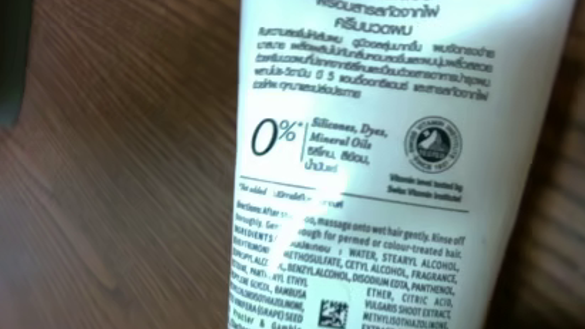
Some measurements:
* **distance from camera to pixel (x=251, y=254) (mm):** 72
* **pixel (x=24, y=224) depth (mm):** 327
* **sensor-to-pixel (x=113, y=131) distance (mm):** 228
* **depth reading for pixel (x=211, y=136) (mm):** 171
